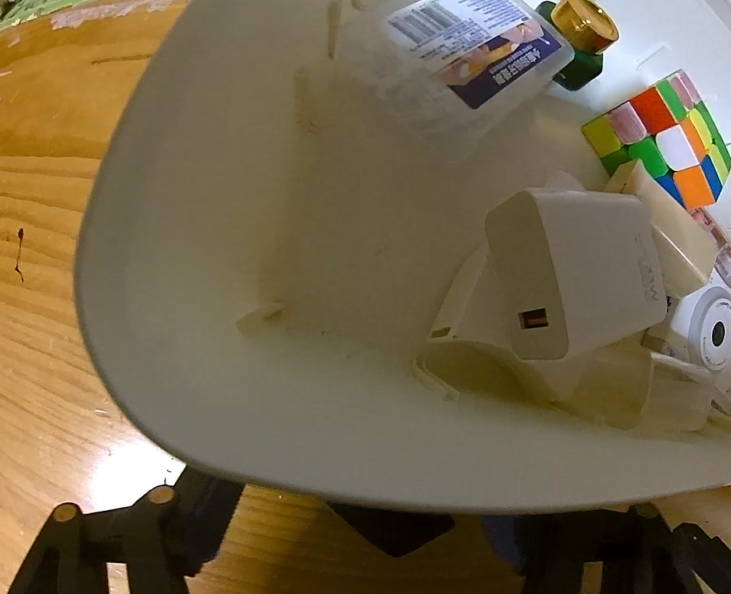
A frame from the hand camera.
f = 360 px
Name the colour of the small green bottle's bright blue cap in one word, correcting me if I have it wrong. Gold
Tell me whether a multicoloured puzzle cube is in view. Yes, there is one.
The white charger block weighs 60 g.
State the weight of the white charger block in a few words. 60 g
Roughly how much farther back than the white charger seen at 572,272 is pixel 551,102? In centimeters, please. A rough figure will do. 6 cm more distance.
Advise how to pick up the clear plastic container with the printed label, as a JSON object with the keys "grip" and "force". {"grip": "hold it by opposite sides and keep it level", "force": "gentle, as thin plastic may flex"}
